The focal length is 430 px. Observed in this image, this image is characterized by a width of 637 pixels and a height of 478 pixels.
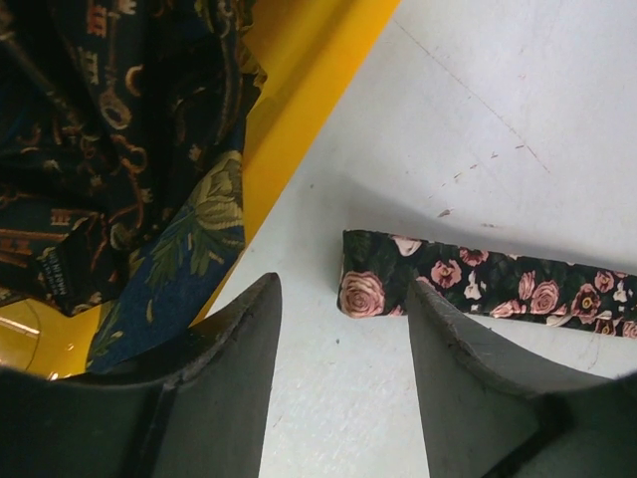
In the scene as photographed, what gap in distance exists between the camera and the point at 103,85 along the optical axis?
0.091m

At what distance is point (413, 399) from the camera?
0.223m

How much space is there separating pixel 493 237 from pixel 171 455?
0.674 ft

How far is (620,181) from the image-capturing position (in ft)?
0.870

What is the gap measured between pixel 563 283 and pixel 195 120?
0.222 metres

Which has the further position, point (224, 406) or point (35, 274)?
point (35, 274)

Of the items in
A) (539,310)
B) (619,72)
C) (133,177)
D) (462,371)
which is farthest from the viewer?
(619,72)

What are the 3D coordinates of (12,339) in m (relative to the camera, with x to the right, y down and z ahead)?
(-0.103, 0.034, 0.151)

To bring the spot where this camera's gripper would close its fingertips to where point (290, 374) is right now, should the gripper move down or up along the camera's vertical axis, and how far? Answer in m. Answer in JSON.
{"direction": "down", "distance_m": 0.043}

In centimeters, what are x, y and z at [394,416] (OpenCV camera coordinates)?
(4.0, 9.2, 21.9)

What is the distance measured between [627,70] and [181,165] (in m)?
0.285

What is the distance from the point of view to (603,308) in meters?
0.252

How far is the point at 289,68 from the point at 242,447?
11.4 centimetres

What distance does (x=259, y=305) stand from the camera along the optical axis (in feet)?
0.394

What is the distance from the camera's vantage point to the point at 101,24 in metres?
0.085

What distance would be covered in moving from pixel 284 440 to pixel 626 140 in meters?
0.274

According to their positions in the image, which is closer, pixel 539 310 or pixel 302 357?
pixel 302 357

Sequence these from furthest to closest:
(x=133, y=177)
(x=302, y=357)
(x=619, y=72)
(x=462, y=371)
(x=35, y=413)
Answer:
(x=619, y=72), (x=302, y=357), (x=133, y=177), (x=462, y=371), (x=35, y=413)

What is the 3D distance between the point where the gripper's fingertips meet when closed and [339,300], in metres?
0.029

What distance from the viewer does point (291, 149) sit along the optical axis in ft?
0.385

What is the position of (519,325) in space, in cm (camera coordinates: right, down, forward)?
(11.9, 5.1, 24.5)

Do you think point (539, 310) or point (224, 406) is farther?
point (539, 310)

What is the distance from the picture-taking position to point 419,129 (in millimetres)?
204

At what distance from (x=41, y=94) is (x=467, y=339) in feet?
0.361

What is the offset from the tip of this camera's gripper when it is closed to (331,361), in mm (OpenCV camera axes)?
(-1, 40, 52)

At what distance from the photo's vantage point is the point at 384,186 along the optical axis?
20.1cm

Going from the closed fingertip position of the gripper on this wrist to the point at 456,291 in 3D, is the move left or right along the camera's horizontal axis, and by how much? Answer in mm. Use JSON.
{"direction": "right", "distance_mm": 58}
